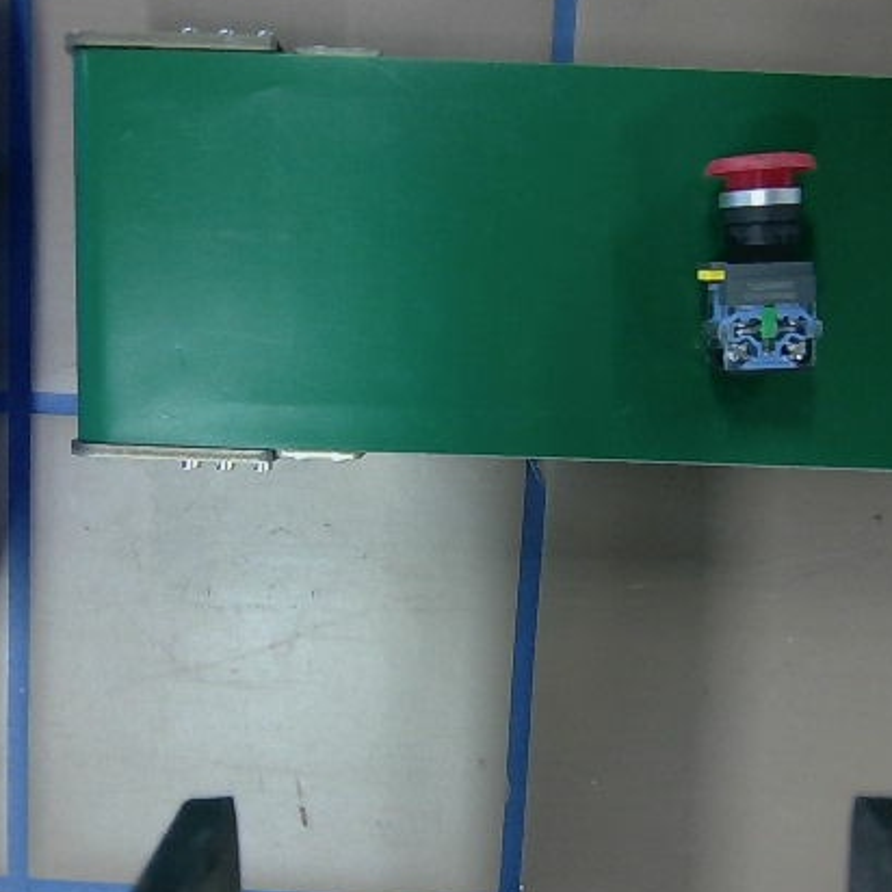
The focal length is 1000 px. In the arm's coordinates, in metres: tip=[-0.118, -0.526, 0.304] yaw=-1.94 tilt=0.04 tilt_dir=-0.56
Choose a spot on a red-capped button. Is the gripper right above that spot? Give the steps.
Red-capped button: at (756, 169)
Going straight down, the gripper lands at: (502, 533)
Gap right in the picture ≈ 0.096 m
Gap up in the picture ≈ 0.146 m
Picture right, in the arm's axes = (cos(yaw), sin(yaw)) = (cos(-1.94), sin(-1.94)) = (-0.361, -0.933)
Picture up, in the arm's axes = (-sin(yaw), cos(yaw)) = (0.933, -0.361)
Move = gap right × picture right + gap up × picture up = 0.096 × (-0.361, -0.933) + 0.146 × (0.933, -0.361) = (0.102, -0.142) m
Goal = tip + move = (-0.118, -0.526) + (0.102, -0.142) = (-0.016, -0.668) m
Length of the move = √(0.102² + (-0.142)²) = 0.175 m
Lined up (within 0.02 m)? 0.175 ≥ 0.02, so no
